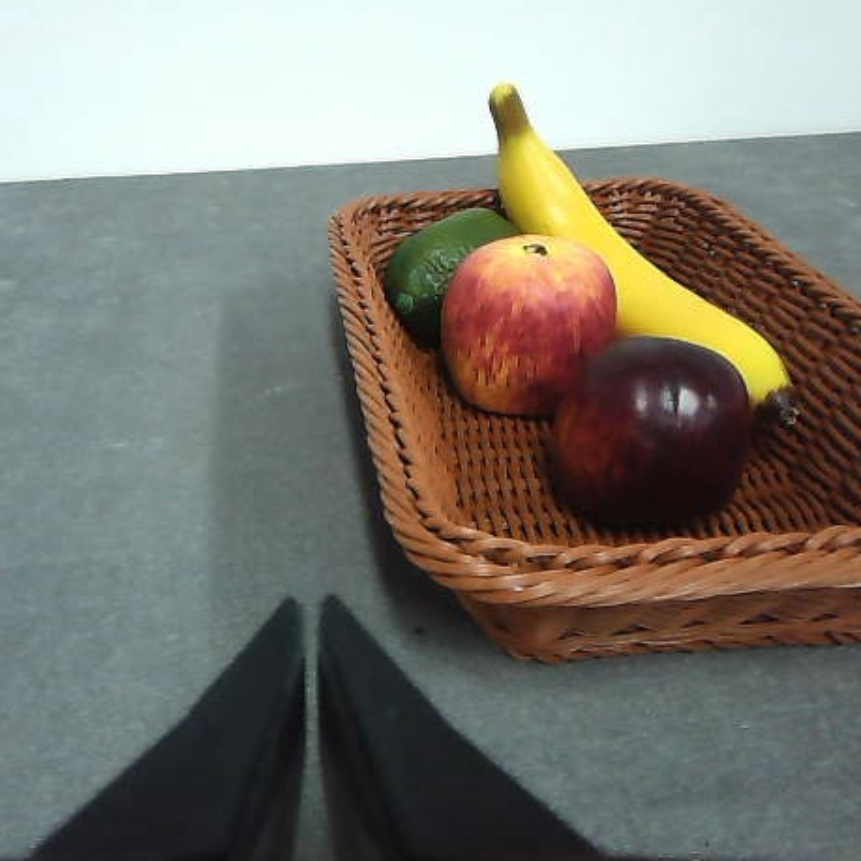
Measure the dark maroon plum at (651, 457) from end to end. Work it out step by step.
Physical size ≈ 6.2 cm
Edge pixels: (651, 336), (651, 524)
Size in the image = 524 - 336 = 188 px
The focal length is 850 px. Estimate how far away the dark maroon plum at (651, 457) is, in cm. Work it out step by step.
Distance from the camera = focal length * physical size / size in the image = 850 * 6.2 / 188 = 28.0 cm
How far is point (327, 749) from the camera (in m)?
0.11
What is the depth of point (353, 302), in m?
0.34
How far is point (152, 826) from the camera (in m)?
0.07
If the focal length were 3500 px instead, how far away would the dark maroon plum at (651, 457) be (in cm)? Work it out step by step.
Distance from the camera = focal length * physical size / size in the image = 3500 * 6.2 / 188 = 115.4 cm
